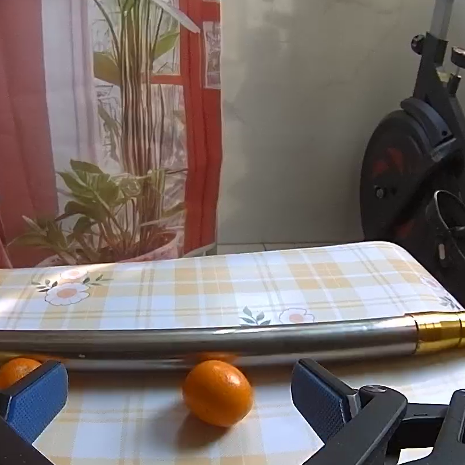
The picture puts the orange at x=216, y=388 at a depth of 22.0 centimetres.
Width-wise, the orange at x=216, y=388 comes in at 3.9 centimetres.
